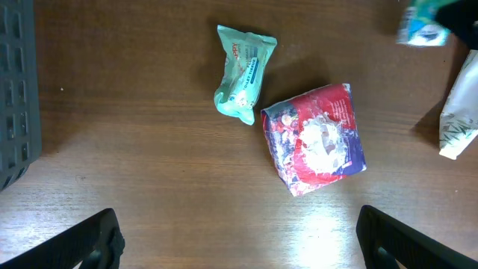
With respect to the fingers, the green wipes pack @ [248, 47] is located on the right.
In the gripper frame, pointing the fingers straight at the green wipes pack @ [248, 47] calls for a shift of 0.011 m to the right and 0.036 m up.
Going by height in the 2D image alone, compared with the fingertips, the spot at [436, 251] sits lower.
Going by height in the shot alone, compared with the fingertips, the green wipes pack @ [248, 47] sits higher.
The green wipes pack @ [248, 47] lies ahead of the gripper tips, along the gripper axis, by 0.260 m.
